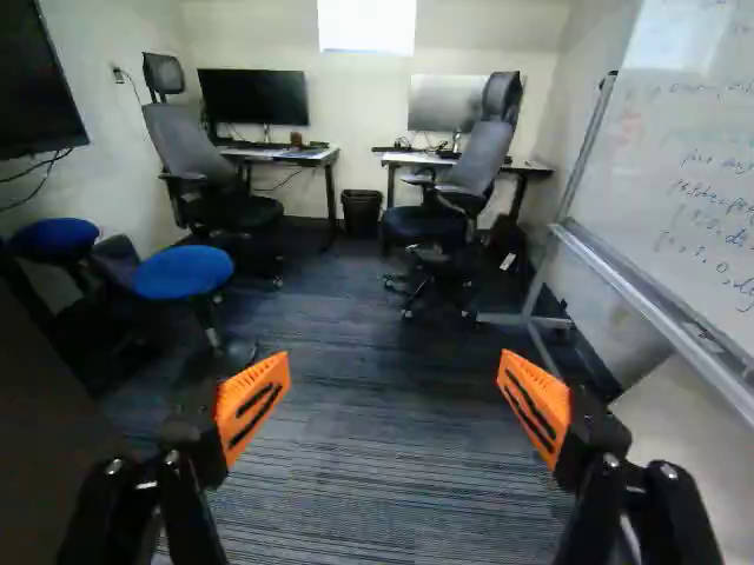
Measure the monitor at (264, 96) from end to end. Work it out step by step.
True size: about 78.5 cm
Endpoints: (204, 95), (307, 98)
Size in the image = sqrt((307 - 204)^2 + (98 - 95)^2) = 103 px
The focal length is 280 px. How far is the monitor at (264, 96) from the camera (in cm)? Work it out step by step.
Depth = focal length * true size / size in the image = 280 * 78.5 / 103 = 213.4 cm
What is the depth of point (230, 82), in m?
2.090
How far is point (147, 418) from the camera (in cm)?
110.8
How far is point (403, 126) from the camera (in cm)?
236.0
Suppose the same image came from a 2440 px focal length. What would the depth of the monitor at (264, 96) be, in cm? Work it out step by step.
Depth = focal length * true size / size in the image = 2440 * 78.5 / 103 = 1859.6 cm
